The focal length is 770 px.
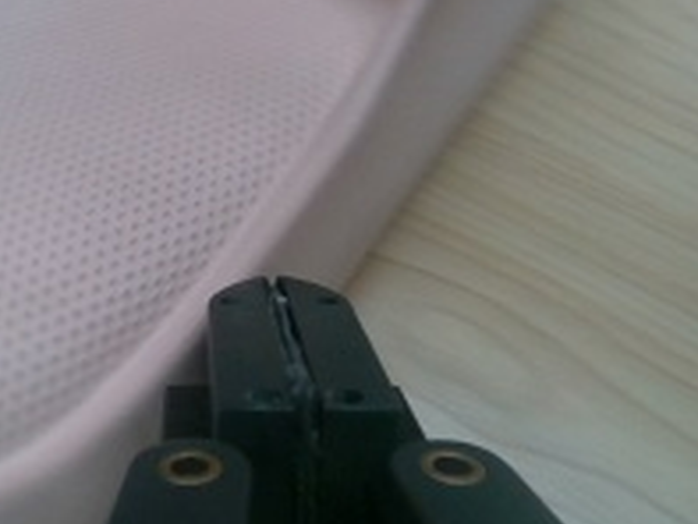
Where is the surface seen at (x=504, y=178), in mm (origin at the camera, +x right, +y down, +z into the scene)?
(28, -15, 151)

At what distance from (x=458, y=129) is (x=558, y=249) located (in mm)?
30

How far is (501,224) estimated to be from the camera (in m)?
0.14

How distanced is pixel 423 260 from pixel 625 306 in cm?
3.4

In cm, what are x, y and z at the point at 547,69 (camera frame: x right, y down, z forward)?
(3.9, -3.9, 16.6)

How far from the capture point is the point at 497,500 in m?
0.07

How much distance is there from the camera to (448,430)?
12.4 cm

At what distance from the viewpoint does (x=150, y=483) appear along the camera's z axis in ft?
0.21

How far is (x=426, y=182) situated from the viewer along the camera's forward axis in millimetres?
145

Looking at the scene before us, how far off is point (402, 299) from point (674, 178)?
0.187ft

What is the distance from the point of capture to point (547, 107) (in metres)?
0.16

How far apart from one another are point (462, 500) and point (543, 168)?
0.318 ft

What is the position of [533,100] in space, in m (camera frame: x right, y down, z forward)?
(0.035, -0.031, 0.161)

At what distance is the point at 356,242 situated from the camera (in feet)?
0.46

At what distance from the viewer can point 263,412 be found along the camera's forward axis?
0.247ft

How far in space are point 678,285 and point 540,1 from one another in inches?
2.83

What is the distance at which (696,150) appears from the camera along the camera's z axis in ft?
0.52
